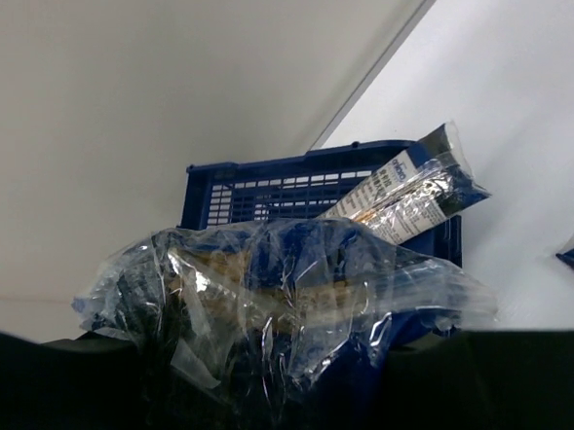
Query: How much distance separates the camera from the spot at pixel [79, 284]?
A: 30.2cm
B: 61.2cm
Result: B
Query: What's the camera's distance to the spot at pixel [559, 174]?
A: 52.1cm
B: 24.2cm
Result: A
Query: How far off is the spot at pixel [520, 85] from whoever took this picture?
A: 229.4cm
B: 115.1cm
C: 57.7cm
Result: C
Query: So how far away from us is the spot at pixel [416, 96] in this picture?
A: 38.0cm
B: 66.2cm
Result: B
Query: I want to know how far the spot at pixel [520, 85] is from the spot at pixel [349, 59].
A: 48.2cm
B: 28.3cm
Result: B
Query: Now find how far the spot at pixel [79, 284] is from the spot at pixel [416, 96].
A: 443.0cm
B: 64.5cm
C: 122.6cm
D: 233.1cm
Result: B
